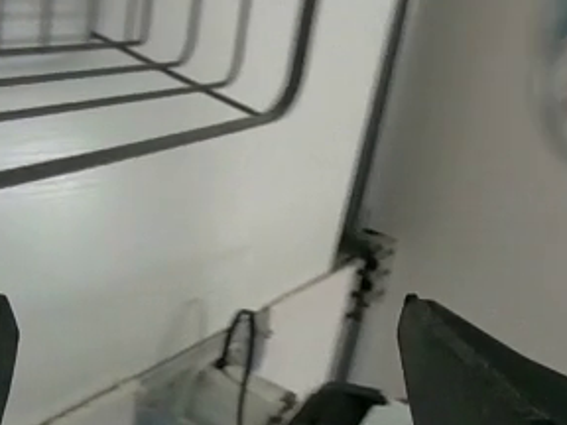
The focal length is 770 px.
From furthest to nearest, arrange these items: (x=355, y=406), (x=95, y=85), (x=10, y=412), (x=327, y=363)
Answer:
(x=327, y=363)
(x=355, y=406)
(x=10, y=412)
(x=95, y=85)

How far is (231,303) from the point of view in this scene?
0.672 m

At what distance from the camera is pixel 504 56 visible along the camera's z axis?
82.2cm

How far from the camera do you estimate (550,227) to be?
821 millimetres

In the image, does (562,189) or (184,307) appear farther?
(562,189)

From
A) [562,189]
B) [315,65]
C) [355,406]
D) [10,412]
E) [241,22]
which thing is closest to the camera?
[10,412]

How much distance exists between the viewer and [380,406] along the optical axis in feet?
1.927

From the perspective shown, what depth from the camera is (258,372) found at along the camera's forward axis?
76.3cm

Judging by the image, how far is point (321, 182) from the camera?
0.752 meters

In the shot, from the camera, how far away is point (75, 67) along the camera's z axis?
0.405m

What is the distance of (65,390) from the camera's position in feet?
1.644

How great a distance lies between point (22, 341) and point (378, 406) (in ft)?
0.904

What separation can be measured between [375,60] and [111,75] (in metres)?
0.384

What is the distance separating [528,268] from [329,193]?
0.777 ft

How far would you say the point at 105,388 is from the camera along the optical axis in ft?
1.779

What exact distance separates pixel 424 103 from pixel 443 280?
0.201m

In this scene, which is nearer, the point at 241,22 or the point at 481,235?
the point at 241,22

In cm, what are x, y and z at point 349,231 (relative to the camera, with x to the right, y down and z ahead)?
(7.3, 2.1, 87.6)

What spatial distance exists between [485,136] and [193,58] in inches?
17.40

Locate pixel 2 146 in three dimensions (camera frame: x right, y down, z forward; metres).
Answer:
(-0.141, -0.033, 0.380)

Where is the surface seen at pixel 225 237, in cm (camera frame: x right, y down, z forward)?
(-4.7, 2.0, 61.9)

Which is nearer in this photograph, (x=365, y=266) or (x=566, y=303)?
(x=566, y=303)

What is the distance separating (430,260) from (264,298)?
0.249 meters
